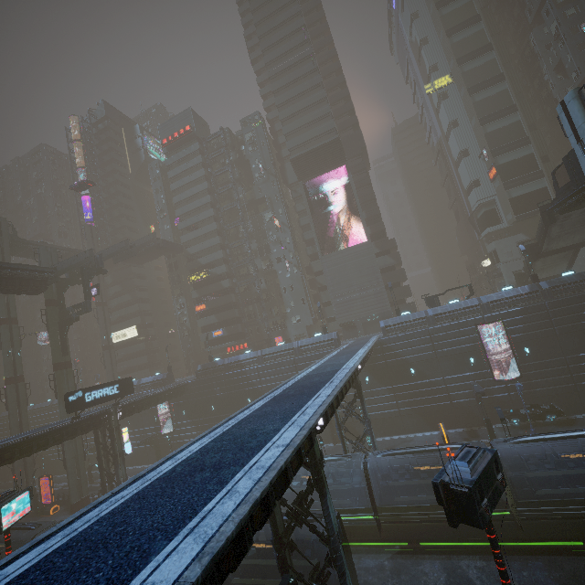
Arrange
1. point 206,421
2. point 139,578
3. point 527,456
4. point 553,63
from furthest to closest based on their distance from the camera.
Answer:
point 553,63 > point 206,421 > point 527,456 > point 139,578

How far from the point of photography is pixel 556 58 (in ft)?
160

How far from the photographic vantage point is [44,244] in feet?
179

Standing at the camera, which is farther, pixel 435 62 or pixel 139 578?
pixel 435 62

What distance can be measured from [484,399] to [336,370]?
80.5 feet

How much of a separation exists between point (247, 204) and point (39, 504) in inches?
2307

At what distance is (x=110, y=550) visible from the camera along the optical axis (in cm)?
521

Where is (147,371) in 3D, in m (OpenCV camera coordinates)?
(-32.23, 17.59, 65.06)

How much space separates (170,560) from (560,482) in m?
25.4

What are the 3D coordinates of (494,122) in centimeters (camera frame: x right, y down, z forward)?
(3391, -2853, 4922)

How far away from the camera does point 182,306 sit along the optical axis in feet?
204

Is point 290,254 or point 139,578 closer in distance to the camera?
point 139,578

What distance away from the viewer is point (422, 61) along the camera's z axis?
2304 inches

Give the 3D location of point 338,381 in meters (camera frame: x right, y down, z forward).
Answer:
(2.45, 4.73, 15.54)

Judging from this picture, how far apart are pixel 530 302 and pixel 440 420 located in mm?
16943

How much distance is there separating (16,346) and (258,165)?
168 ft

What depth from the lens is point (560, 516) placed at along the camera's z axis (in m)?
16.9

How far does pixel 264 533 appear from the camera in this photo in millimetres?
17766

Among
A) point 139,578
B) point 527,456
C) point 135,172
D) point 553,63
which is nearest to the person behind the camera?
point 139,578

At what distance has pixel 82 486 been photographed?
127 feet

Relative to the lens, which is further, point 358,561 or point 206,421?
point 206,421

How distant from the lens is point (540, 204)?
101ft

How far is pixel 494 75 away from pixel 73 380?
269 ft
